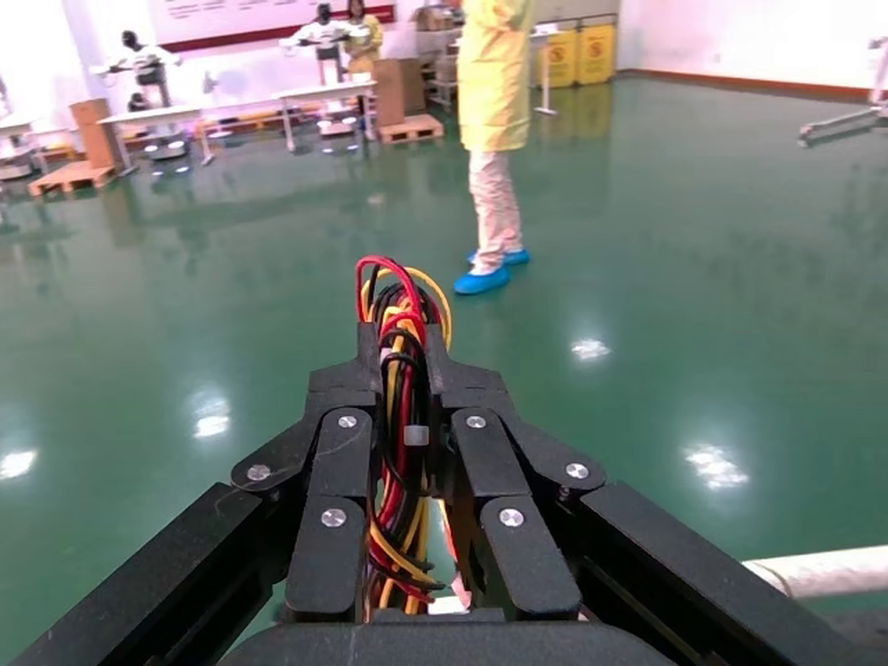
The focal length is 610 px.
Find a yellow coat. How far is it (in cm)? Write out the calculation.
Position in the image: (494, 65)
Edge pixels: (458, 74), (528, 76)
Span in the image = √((528 − 458)² + (76 − 74)²) = 70 px
Actual span ≈ 31.9 cm
Distance = focal length × actual span / span in the image = 610 × 31.9 / 70 = 278.0 cm
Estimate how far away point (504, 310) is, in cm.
280.7
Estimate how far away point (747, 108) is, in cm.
624.8
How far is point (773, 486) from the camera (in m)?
1.664
